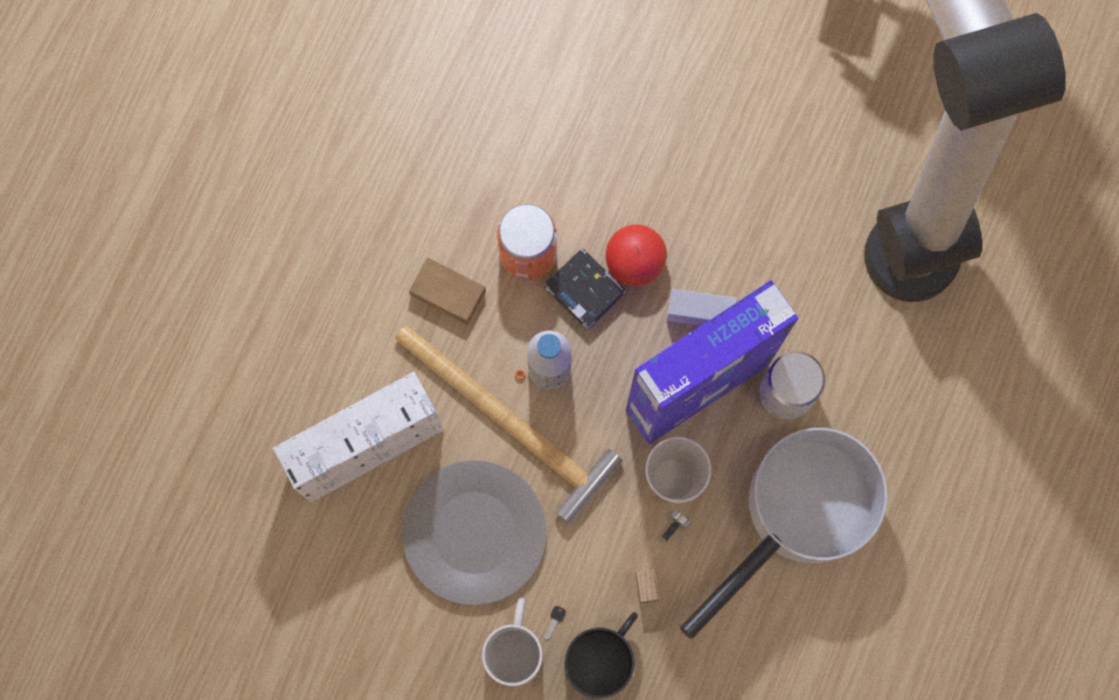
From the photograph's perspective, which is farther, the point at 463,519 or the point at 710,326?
the point at 463,519

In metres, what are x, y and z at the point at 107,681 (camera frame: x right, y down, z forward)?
(-0.591, 0.432, 2.361)

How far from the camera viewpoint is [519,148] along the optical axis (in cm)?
249.9

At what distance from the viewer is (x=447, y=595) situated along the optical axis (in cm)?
236.8

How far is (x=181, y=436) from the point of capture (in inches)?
95.36

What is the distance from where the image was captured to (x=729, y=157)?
8.192ft

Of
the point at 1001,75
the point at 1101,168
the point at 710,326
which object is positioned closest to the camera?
the point at 1001,75

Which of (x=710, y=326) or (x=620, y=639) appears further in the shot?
(x=620, y=639)

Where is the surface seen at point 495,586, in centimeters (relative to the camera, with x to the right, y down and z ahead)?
(-8.4, 31.0, 237.3)

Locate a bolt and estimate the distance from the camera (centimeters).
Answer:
(675,525), 238.2 centimeters

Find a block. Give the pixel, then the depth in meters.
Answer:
[696,306], 2.413 meters

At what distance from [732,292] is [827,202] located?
184 millimetres

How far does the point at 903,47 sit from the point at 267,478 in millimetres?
1060

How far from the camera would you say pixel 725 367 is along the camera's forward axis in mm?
2136

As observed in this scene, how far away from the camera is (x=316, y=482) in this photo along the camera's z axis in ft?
7.51

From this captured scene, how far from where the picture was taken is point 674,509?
240.4cm

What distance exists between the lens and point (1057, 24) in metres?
2.53

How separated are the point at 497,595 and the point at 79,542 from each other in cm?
55.9

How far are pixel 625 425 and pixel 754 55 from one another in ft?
1.82
